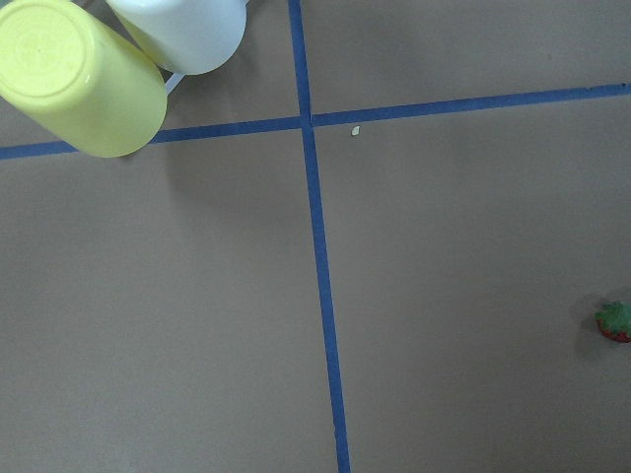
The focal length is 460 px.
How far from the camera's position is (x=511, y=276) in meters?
0.38

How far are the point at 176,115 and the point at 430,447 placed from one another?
0.34m

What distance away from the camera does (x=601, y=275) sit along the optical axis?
0.38 m

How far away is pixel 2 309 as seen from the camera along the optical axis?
14.49 inches

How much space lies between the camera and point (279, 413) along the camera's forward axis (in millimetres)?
375

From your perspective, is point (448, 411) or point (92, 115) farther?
point (448, 411)

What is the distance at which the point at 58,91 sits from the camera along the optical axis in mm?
211

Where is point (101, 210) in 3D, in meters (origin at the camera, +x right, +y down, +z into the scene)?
(-0.173, -0.023, 0.369)

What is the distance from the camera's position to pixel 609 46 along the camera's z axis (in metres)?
0.38

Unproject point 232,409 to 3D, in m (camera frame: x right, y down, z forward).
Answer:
(-0.068, 0.139, 0.374)

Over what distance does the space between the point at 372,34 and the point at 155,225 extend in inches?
9.19

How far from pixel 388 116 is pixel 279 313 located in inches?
7.22

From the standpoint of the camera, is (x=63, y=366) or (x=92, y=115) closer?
(x=92, y=115)

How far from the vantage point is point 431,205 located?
0.38 metres

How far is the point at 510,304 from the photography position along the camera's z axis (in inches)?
14.85

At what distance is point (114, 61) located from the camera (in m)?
0.23

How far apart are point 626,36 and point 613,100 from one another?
5.3cm

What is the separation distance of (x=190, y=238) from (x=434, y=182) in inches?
7.99

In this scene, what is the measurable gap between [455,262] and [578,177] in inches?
4.86

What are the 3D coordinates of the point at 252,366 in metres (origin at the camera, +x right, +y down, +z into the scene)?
(-0.051, 0.103, 0.374)

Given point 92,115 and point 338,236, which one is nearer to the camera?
point 92,115
